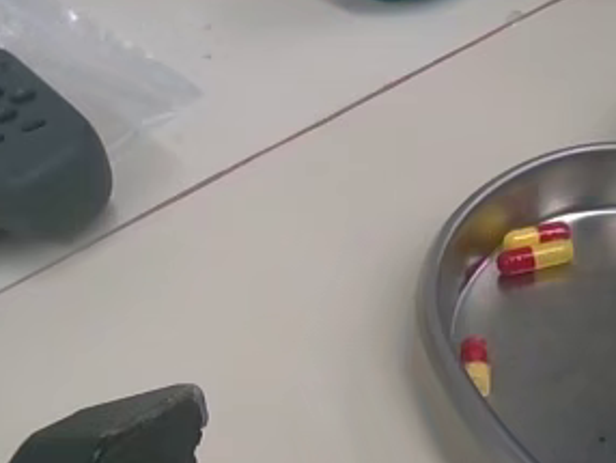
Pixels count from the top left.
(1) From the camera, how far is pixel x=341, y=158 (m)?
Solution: roughly 0.307 metres
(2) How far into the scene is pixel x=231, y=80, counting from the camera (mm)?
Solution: roughly 365 millimetres
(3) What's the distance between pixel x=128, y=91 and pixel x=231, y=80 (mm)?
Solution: roughly 41 millimetres
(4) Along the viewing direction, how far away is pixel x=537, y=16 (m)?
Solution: roughly 0.361 metres
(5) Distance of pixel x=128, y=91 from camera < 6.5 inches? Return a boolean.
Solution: false
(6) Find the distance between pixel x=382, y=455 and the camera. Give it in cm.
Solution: roughly 20.3 centimetres
